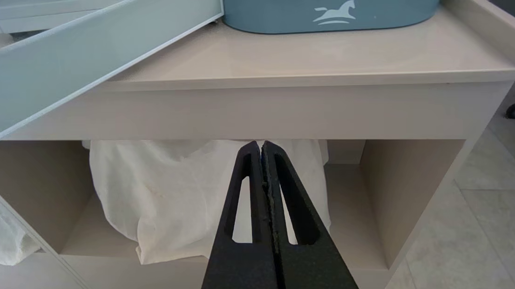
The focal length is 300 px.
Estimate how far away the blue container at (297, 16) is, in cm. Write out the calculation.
Physical size ≈ 29.9 cm
Edge pixels: (224, 16), (431, 16)
Size in the image = 431 - 224 = 207 px
Depth = focal length * physical size / size in the image = 300 * 29.9 / 207 = 43.3 cm
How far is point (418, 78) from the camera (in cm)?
33.7
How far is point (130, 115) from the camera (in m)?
0.418
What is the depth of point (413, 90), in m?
0.354
